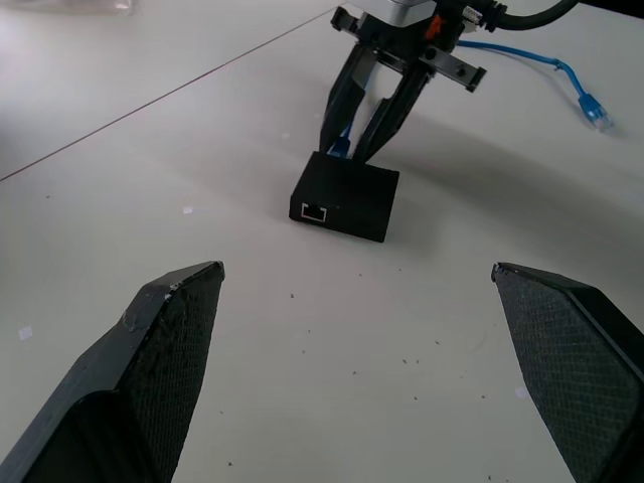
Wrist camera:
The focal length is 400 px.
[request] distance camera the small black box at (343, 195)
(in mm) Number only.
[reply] 233
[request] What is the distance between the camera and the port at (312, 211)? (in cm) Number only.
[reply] 23.1
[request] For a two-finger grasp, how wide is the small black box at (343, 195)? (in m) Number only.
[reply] 0.057
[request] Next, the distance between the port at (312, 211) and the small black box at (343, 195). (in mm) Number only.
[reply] 21
